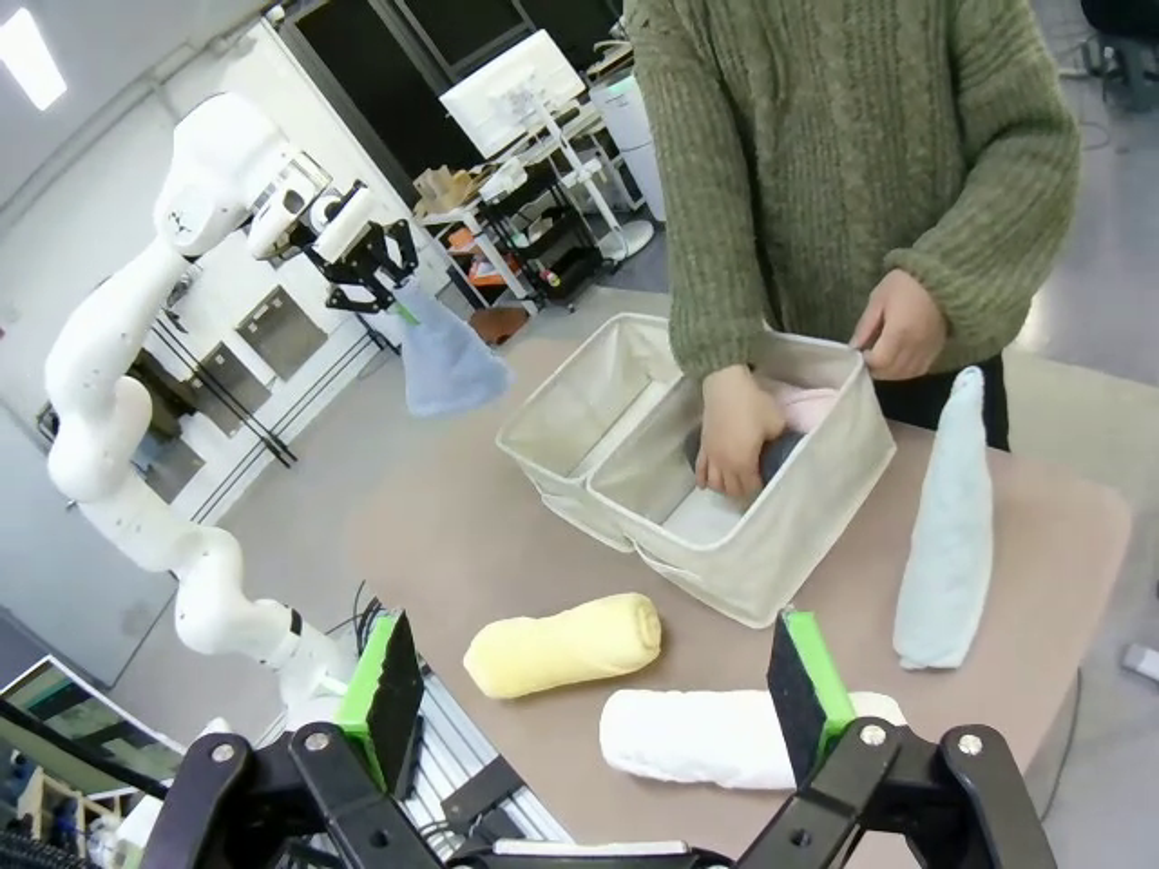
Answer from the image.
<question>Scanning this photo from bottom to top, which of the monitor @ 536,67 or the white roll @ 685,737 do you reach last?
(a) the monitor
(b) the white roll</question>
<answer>(a) the monitor</answer>
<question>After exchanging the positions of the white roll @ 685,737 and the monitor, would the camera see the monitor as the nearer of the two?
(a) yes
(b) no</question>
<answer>(a) yes</answer>
